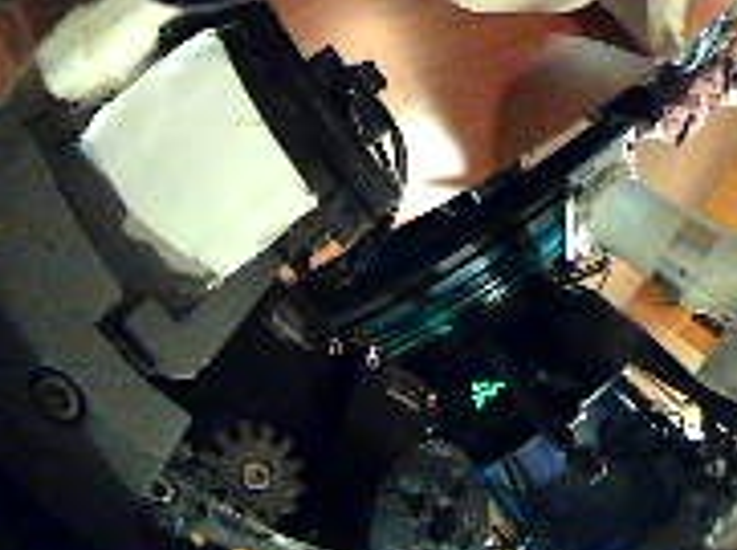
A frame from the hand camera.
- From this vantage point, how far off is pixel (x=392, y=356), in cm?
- 42.3 centimetres
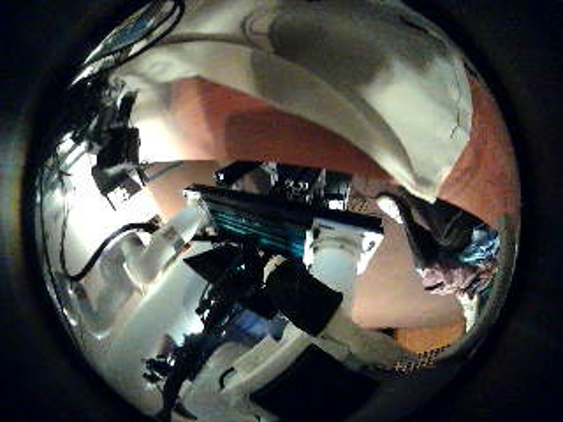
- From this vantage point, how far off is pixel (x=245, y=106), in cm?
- 12.2 centimetres
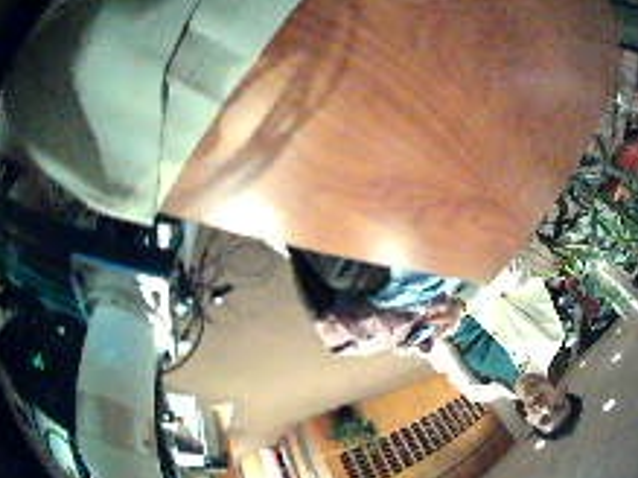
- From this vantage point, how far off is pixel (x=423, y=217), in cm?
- 17.7 centimetres
